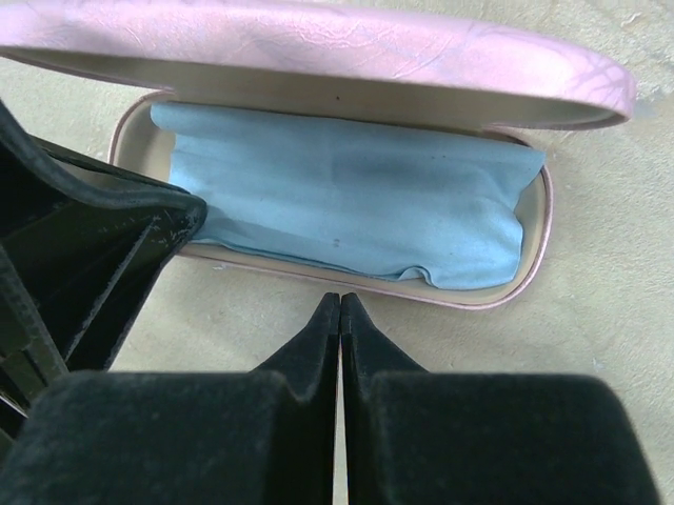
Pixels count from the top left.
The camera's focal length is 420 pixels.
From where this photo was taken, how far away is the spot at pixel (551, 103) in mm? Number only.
82
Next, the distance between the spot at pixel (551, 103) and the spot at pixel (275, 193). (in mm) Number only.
104
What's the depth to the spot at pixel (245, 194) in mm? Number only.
162
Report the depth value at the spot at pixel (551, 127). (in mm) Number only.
117
